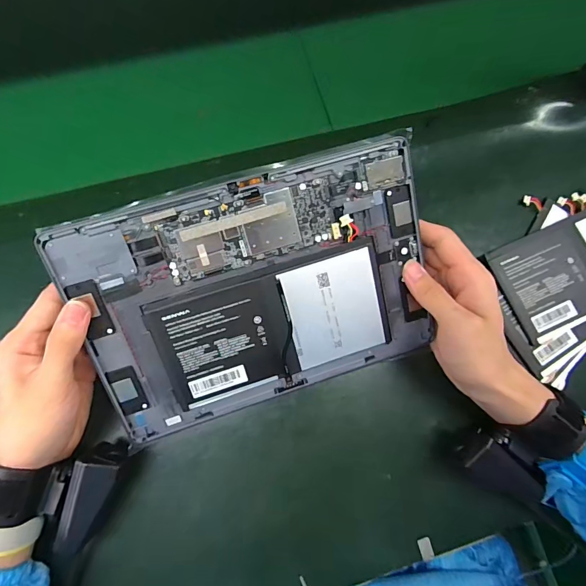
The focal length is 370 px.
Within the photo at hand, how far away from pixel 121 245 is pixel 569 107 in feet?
1.487

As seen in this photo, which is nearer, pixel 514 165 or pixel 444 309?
pixel 444 309

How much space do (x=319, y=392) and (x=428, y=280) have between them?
0.433 feet

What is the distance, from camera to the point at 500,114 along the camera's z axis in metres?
0.378

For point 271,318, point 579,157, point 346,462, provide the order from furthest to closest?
point 579,157 → point 346,462 → point 271,318

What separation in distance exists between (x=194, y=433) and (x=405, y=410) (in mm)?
184

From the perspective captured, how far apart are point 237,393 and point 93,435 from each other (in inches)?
4.88

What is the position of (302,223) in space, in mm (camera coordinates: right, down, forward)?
(7, -50, 265)

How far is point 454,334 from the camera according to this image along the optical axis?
263mm

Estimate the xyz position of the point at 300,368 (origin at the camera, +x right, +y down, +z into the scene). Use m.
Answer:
(0.006, 0.060, 0.296)

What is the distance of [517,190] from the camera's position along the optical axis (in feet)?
1.204

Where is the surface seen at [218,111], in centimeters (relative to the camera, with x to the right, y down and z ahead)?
(-8.0, -19.5, 39.7)

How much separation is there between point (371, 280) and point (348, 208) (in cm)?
5.8

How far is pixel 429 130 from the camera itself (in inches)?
14.54

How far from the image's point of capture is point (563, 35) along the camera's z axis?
418 millimetres

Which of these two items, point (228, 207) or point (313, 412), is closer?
point (228, 207)

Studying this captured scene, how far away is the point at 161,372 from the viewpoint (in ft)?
0.897

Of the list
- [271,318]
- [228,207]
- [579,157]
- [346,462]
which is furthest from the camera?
[579,157]

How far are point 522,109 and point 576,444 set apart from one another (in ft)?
1.057

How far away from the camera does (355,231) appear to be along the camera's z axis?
272 millimetres

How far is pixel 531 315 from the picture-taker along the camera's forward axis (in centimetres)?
32.9

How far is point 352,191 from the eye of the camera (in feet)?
0.872

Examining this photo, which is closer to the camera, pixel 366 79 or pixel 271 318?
pixel 271 318
